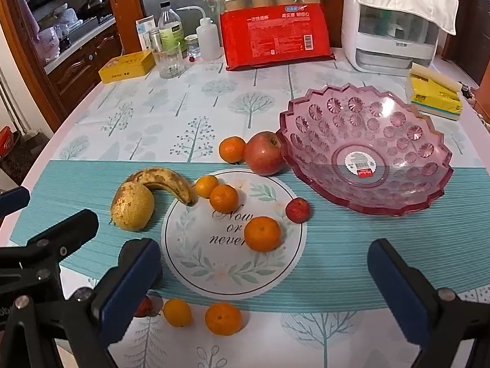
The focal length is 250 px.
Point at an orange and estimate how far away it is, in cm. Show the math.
Pixel: (262, 230)
Edges: (243, 234), (281, 234)
Apparent span = 281 - 243 = 38 px
True span ≈ 4.6 cm
Distance = focal length · true span / apparent span = 250 · 4.6 / 38 = 30.3 cm
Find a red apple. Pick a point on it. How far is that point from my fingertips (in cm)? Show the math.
Where the fingertips would meet: pixel (266, 236), depth ≈ 12.9 cm
Red apple: pixel (264, 157), depth ≈ 35.7 cm
Ahead = object depth - fingertip depth = 35.7 - 12.9 = 22.8 cm
Right of the fingertips ≈ -0.1 cm
Down from the fingertips ≈ -5.0 cm
Total distance = √(ahead² + right² + down²) = √(22.8² + (-0.1)² + (-5.0)²) = 23.3 cm
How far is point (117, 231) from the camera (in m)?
0.335
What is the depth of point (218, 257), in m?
0.308
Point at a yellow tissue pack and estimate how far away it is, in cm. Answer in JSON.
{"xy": [136, 65], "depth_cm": 64.6}
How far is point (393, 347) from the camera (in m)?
0.210
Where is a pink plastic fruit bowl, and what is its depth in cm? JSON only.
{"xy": [364, 148], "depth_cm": 41.8}
